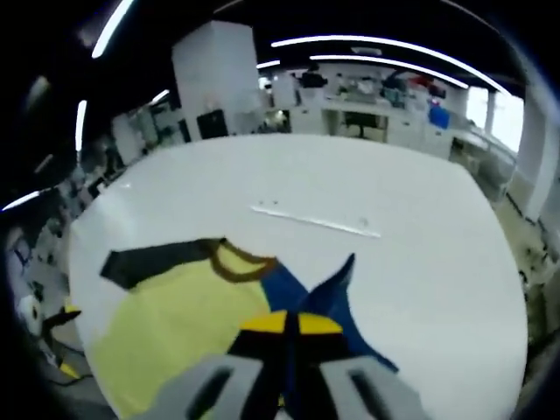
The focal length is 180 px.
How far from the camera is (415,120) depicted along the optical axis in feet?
4.53

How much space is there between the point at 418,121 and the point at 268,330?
224.4 centimetres

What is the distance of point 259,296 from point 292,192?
28.1 centimetres

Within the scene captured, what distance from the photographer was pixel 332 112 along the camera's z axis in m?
2.08

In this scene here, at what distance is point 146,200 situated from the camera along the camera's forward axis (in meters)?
0.56

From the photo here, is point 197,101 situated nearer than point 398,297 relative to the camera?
No

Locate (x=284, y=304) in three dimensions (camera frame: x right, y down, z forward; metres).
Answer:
(-0.004, 0.113, 0.244)

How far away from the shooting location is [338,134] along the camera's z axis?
8.338 feet

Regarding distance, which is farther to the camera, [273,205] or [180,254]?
[273,205]

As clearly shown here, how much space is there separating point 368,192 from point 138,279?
575 millimetres

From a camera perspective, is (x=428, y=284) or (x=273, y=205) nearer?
(x=428, y=284)

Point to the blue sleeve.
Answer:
(337, 293)

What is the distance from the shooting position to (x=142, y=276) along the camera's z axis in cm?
29.4

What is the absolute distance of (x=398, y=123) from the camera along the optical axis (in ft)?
4.96

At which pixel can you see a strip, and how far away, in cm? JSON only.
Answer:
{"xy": [315, 220], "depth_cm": 37.1}

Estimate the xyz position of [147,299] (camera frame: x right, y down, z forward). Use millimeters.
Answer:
(-259, 137, 248)

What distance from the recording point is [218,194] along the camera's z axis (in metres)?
0.49

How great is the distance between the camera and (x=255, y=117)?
2.57 meters
